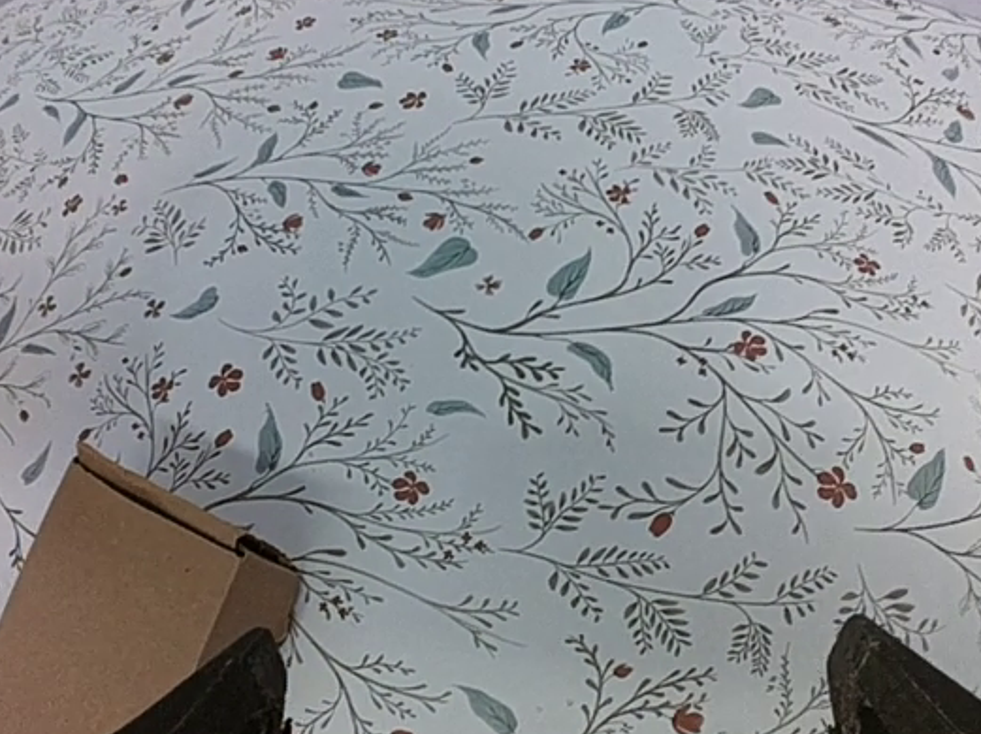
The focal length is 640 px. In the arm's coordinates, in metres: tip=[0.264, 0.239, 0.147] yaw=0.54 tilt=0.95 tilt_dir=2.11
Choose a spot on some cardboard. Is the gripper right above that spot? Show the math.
Cardboard: at (138, 586)
Going straight down, the gripper lands at: (556, 669)
Error right in the picture ≈ -0.142 m
Error up in the picture ≈ 0.016 m
Picture right, in the arm's axes = (cos(yaw), sin(yaw)) = (cos(0.54), sin(0.54)) = (0.858, 0.514)
Picture up, in the arm's axes = (-sin(yaw), cos(yaw)) = (-0.514, 0.858)
Move = error right × picture right + error up × picture up = -0.142 × (0.858, 0.514) + 0.016 × (-0.514, 0.858) = (-0.130, -0.059) m
Goal = tip + move = (0.264, 0.239) + (-0.130, -0.059) = (0.134, 0.180) m
Distance to move = √((-0.130)² + (-0.059)²) = 0.143 m
Lined up (within 0.02 m)? 0.143 ≥ 0.02, so no
